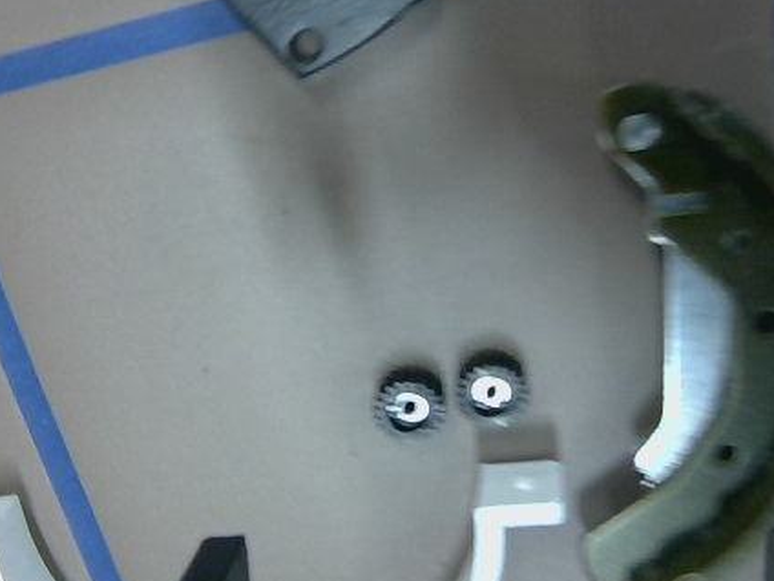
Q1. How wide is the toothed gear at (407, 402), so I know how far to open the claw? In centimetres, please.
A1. It's about 2.1 cm across.

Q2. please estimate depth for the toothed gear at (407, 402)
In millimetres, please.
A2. The toothed gear at (407, 402) sits about 258 mm away.

